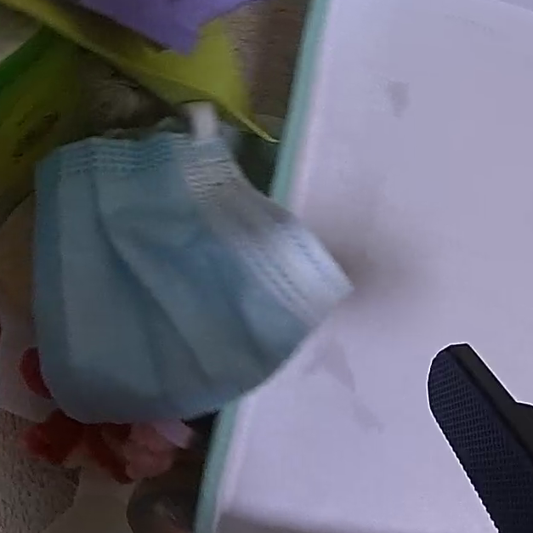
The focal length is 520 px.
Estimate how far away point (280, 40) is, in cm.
19.4
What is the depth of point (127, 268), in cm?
12.5
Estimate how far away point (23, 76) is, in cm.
13.6
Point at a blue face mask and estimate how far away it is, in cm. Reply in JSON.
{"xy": [177, 285], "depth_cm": 11.8}
